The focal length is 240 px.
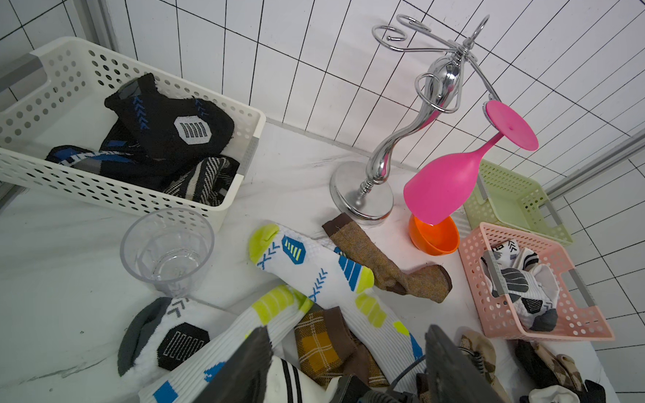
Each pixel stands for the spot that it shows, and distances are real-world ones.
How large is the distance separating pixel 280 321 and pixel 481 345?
0.369m

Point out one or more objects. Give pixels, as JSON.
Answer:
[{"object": "clear cup", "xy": [166, 251]}]

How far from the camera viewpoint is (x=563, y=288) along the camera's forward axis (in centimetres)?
55.7

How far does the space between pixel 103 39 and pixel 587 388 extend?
1061 mm

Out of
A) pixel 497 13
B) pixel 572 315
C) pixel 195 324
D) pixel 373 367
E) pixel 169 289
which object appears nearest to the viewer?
pixel 169 289

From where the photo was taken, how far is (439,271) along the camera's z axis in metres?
0.469

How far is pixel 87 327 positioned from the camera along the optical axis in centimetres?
28.5

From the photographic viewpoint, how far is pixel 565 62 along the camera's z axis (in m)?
0.459

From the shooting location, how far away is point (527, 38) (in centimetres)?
43.4

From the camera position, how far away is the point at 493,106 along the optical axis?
0.916ft

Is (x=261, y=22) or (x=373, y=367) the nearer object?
(x=373, y=367)

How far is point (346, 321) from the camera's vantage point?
1.169 feet

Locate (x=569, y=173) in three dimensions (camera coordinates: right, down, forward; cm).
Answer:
(74.7, -8.0, 69.2)

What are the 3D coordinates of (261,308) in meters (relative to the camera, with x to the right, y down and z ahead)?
(-0.075, 0.126, 0.316)

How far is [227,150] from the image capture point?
0.465 metres

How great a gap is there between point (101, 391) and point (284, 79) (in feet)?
1.693

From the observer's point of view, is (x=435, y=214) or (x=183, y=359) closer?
(x=183, y=359)

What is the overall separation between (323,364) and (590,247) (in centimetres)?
82.4
